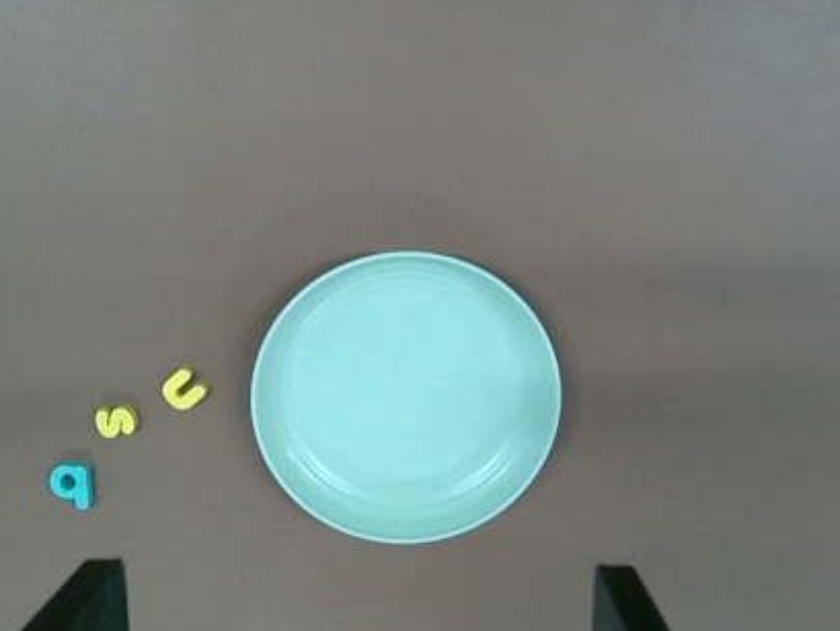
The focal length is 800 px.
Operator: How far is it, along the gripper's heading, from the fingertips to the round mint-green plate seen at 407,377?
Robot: 36.1 centimetres
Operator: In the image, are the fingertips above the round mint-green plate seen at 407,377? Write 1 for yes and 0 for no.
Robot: 0
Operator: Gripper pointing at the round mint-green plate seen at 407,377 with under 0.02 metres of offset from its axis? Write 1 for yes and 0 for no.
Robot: 0
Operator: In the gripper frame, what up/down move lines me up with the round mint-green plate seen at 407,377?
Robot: 3.8 centimetres down
